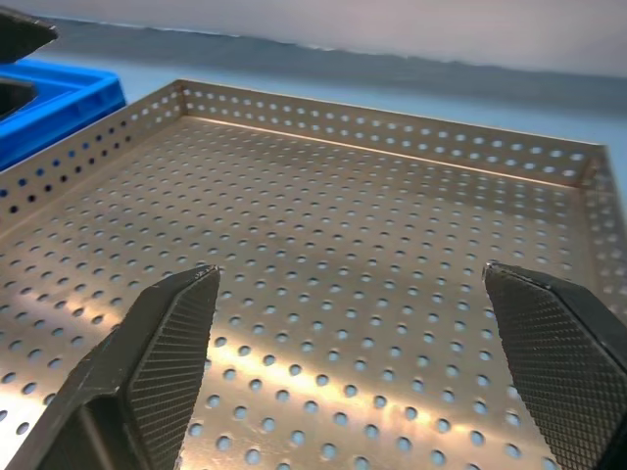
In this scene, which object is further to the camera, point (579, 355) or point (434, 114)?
point (434, 114)

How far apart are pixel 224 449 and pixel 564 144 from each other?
0.342 meters

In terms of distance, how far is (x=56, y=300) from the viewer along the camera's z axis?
0.252 meters

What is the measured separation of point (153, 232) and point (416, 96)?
36.1 cm

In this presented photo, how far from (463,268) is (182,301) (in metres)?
0.245

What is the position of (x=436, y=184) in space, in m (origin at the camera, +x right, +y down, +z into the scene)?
(0.118, -0.048, 0.355)

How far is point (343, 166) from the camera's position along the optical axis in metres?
0.381

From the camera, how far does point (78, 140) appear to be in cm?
34.4

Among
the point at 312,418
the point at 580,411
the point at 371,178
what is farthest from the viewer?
the point at 371,178

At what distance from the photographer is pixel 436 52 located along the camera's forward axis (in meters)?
0.564

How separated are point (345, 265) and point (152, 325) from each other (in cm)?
22.0

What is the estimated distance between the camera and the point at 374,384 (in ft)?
0.682

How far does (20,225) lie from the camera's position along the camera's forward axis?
305 mm

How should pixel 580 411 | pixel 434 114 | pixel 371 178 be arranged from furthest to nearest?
pixel 434 114
pixel 371 178
pixel 580 411

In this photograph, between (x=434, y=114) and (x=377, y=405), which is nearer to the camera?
(x=377, y=405)

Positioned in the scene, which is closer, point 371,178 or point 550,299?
point 550,299

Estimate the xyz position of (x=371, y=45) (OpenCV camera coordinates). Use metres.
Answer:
(0.097, -0.297, 0.591)

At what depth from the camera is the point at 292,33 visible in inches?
24.44

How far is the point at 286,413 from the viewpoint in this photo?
19.5cm

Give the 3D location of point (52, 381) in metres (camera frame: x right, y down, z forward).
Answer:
(-0.141, 0.079, 0.208)

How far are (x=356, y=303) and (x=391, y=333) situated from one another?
0.101ft

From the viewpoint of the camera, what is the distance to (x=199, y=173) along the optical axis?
379mm

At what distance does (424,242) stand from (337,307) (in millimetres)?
98
